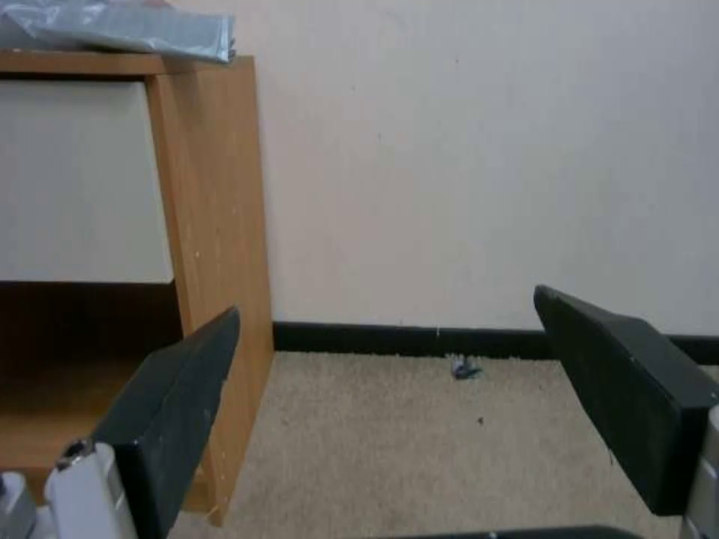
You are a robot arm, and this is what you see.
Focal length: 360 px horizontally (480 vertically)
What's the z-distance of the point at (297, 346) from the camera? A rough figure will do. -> It's about 0.78 m away.
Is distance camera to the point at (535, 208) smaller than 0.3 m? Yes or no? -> no
